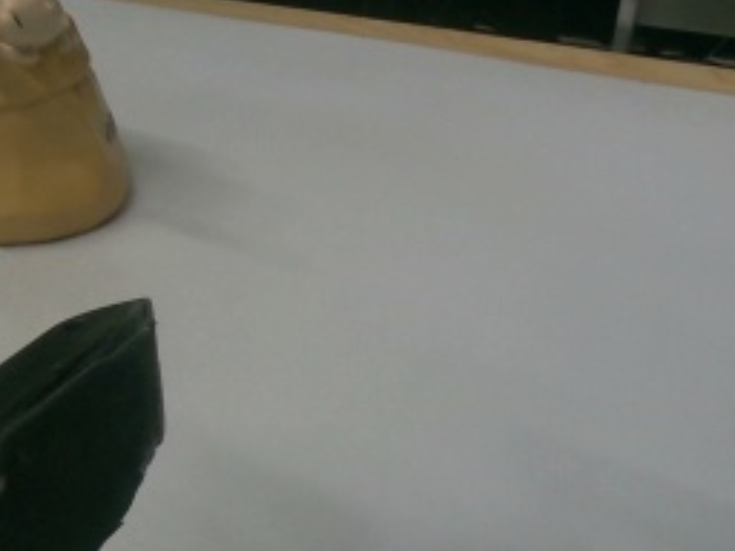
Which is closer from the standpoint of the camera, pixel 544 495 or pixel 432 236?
pixel 544 495

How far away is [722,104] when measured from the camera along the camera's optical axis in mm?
353

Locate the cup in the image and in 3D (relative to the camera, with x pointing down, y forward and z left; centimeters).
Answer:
(15, 133), at (-5.5, 25.0, 13.6)

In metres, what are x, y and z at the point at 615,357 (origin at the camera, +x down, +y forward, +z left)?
(0.028, 0.208, -0.085)

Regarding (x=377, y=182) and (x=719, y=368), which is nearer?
(x=719, y=368)

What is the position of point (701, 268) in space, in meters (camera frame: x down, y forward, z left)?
(-0.003, 0.241, -0.133)

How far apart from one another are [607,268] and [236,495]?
0.533ft

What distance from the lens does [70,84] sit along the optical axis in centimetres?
25.4

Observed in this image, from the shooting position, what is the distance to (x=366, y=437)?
0.19m

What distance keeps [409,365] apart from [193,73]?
0.30 meters

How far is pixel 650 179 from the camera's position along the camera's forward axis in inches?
11.57

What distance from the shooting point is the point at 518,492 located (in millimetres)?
172

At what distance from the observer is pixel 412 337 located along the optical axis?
223 mm

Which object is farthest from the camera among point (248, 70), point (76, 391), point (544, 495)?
point (248, 70)

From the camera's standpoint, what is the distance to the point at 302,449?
7.43 inches

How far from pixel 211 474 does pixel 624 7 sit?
1746 millimetres

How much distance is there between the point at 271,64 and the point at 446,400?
1.028 feet

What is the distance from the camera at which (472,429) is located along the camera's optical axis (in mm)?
190
